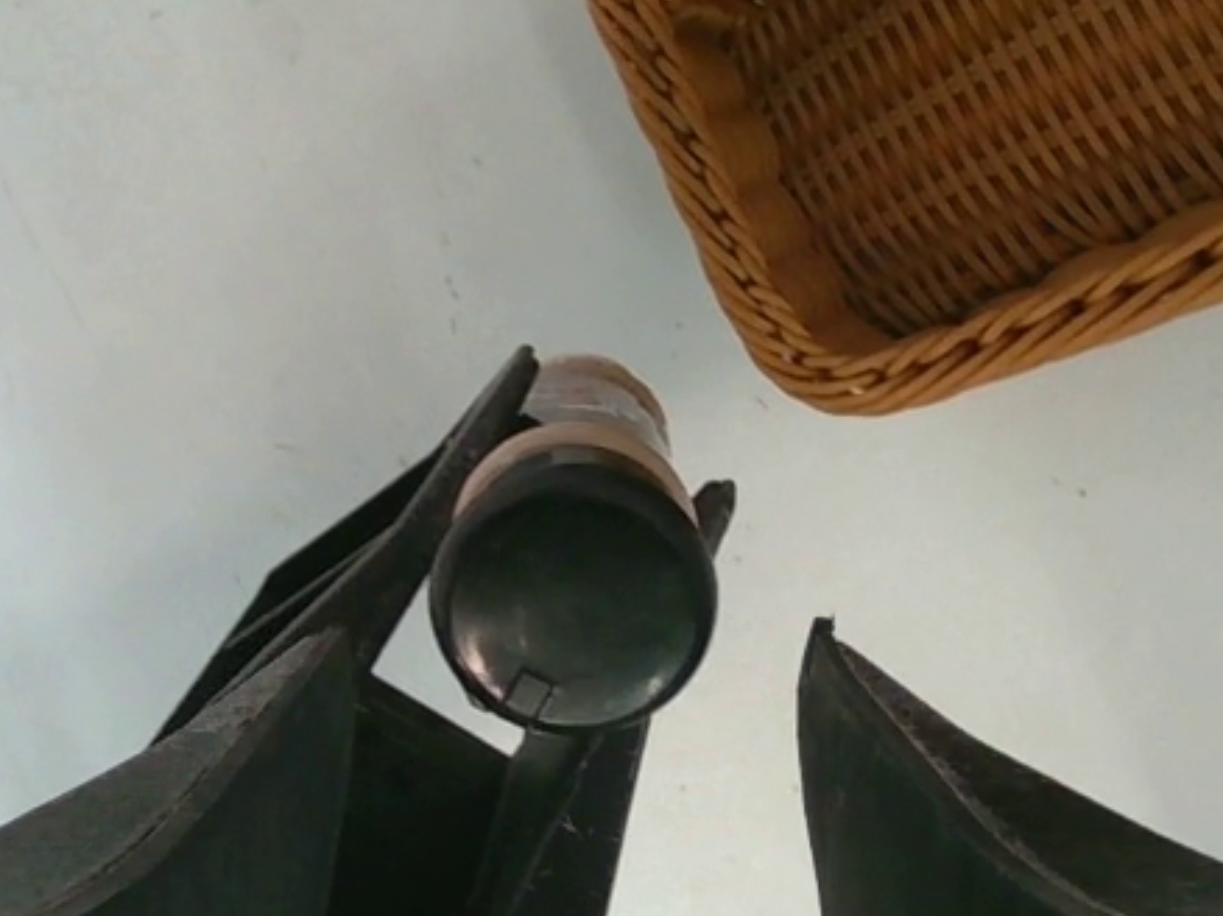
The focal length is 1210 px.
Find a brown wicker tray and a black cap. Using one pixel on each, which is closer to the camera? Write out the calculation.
Brown wicker tray: at (1048, 90), depth ≈ 32.0 cm
Black cap: at (571, 587), depth ≈ 16.8 cm
Depths: 16.8 < 32.0
Answer: black cap
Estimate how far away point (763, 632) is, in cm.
39.7
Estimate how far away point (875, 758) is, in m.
0.111
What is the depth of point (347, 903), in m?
0.199
